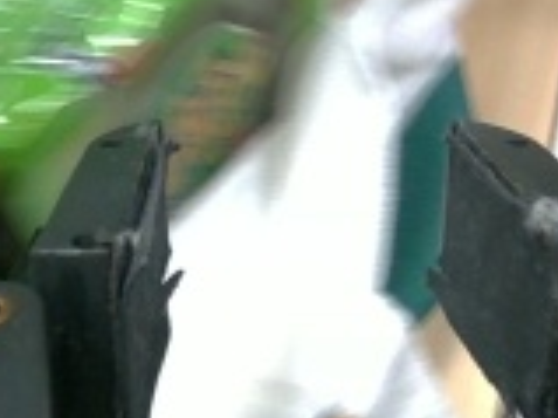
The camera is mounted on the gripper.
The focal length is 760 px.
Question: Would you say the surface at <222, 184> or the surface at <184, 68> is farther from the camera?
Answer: The surface at <222, 184>

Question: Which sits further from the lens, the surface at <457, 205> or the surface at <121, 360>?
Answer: The surface at <457, 205>

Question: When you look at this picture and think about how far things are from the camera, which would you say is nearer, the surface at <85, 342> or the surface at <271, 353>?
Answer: The surface at <85, 342>

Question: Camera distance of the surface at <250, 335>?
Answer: Approximately 19.3 centimetres

